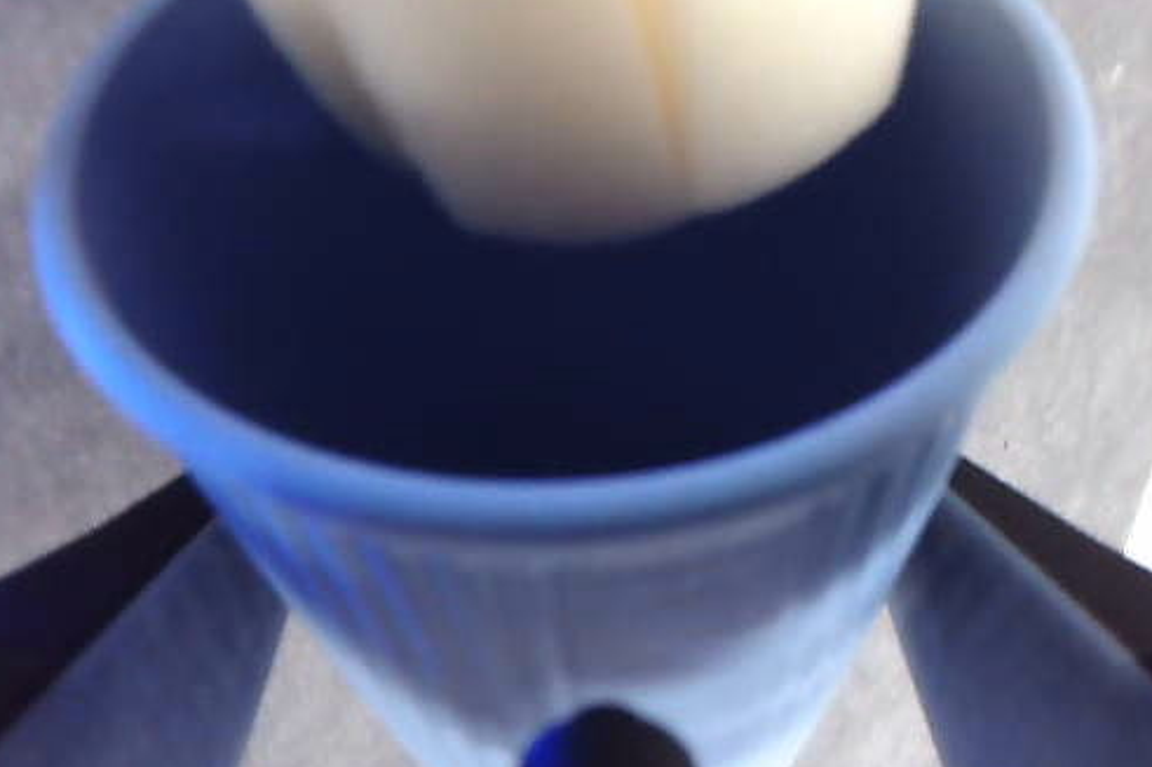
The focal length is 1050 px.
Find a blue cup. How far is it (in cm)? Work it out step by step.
Pixel: (475, 561)
Opposite edges: (103, 390), (1010, 355)
Size in the image = √((1010 - 103)² + (390 - 355)²) = 908 px
Actual size ≈ 5.5 cm
Depth = focal length · actual size / size in the image = 1050 · 5.5 / 908 = 6.4 cm
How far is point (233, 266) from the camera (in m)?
0.10
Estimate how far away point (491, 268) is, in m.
0.13
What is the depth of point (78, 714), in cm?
7.9
